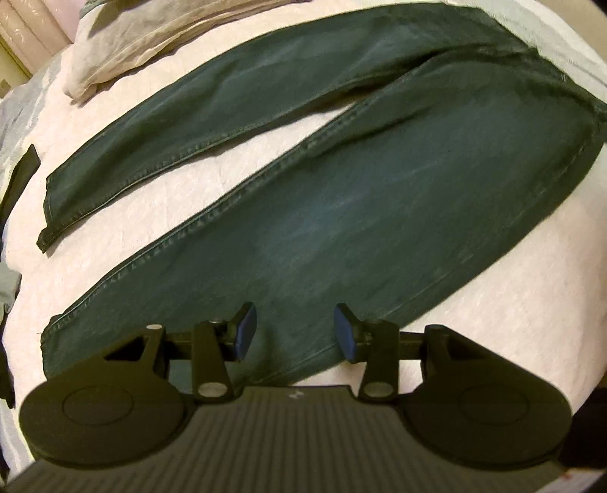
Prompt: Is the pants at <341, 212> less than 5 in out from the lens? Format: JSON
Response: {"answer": false}

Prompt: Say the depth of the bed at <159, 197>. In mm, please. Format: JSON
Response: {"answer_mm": 304}

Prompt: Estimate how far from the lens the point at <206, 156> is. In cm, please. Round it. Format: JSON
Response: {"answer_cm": 32}

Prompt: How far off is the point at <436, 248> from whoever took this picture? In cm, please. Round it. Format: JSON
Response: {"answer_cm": 24}

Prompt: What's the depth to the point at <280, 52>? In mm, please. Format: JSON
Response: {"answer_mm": 366}

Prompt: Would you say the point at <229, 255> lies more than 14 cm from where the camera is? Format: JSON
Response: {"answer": true}

